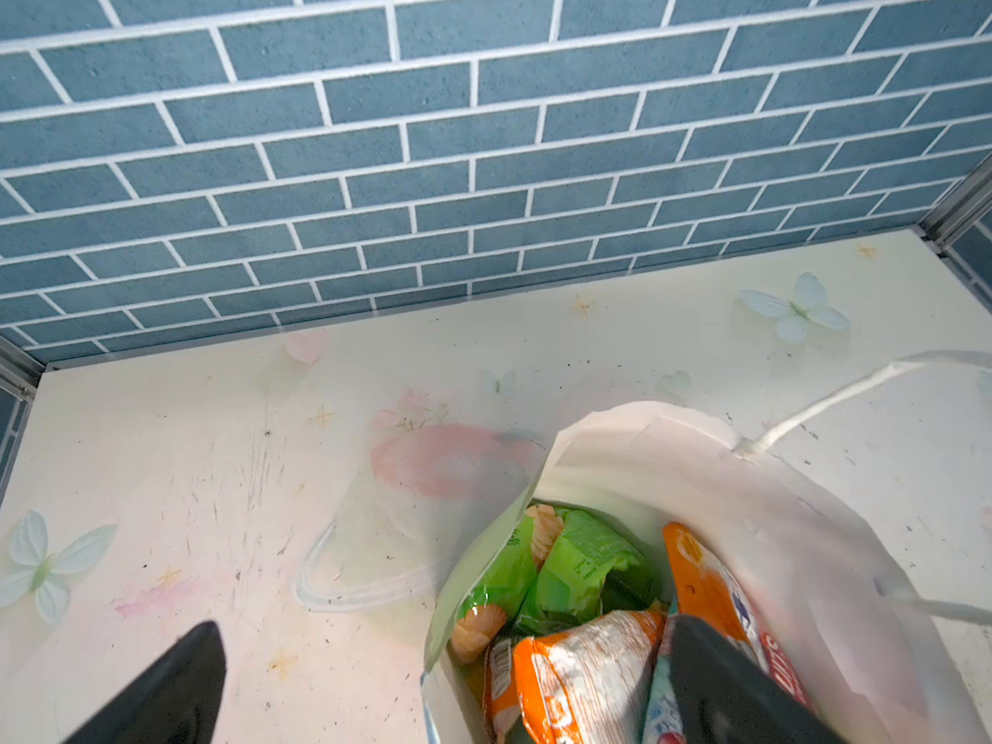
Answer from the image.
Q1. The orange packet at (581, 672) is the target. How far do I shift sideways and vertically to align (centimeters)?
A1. right 6.6 centimeters, down 12.4 centimeters

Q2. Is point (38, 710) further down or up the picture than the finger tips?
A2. down

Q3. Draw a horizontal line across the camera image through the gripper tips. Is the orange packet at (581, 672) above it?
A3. no

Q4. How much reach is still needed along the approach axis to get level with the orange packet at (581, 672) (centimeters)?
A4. about 7.1 centimeters

